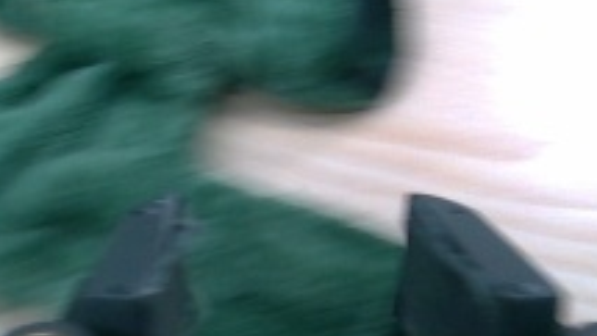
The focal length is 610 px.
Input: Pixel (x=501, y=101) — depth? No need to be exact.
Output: 21 centimeters
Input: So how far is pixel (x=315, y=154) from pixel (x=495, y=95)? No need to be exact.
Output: 6 centimeters
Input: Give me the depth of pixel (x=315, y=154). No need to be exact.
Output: 20 centimeters
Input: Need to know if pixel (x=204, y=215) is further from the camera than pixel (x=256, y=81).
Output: no
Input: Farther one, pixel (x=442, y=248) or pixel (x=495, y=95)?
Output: pixel (x=495, y=95)
